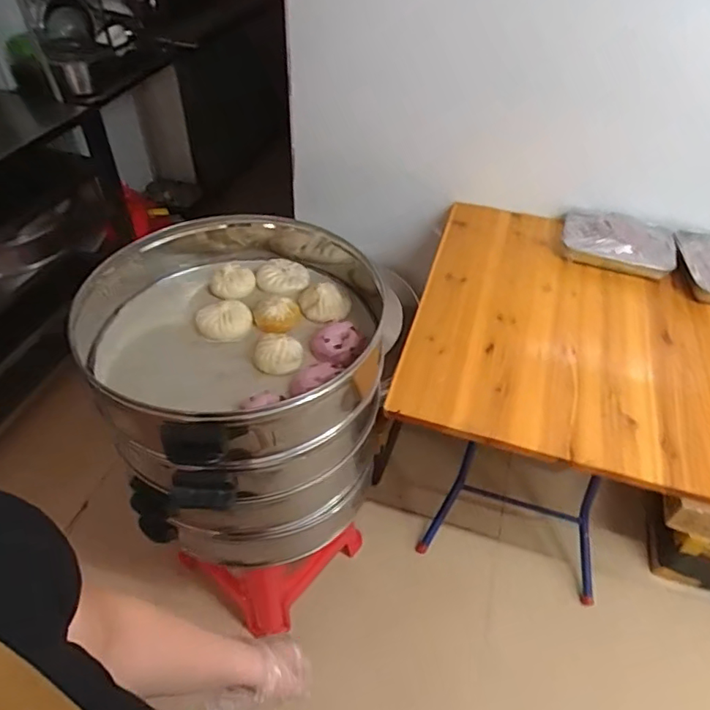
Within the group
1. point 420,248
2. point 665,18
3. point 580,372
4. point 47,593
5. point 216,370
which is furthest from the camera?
point 420,248

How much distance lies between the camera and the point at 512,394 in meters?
1.025

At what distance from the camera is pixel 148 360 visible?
952 millimetres

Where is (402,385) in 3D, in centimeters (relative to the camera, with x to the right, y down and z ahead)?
(8.9, 5.7, 102.2)

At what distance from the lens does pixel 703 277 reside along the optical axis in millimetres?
1259

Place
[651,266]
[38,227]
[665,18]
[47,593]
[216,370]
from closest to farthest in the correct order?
[47,593], [216,370], [651,266], [665,18], [38,227]

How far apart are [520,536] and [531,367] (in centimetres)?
76.1

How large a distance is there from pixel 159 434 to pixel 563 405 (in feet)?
2.328

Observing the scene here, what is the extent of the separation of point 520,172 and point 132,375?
60.23 inches

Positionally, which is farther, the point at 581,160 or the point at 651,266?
the point at 581,160

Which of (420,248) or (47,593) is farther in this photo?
(420,248)

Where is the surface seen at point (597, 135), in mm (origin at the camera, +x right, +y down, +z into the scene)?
(783, -707, 1741)

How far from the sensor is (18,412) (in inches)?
67.06

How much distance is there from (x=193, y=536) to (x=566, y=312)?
3.009ft

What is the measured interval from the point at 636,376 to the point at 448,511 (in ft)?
2.484

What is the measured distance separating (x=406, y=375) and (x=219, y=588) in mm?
742

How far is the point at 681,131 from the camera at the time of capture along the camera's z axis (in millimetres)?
1694

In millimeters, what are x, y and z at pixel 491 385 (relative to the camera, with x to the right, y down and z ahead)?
(262, 58, 1036)

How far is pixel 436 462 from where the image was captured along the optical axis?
165.2 centimetres

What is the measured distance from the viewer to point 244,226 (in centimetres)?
110.3

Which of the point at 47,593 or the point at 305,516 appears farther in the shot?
the point at 305,516

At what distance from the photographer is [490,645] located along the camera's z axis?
1.441 m

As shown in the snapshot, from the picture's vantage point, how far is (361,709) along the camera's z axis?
129.3 centimetres
